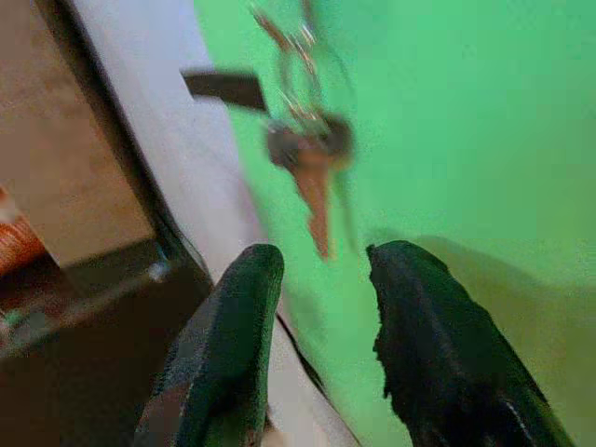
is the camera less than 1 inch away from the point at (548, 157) No.
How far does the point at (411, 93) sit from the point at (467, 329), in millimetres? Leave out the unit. 51
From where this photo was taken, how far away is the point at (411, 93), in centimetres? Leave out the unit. 8.3
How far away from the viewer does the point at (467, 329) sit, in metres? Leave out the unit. 0.065
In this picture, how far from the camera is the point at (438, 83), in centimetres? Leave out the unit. 7.7
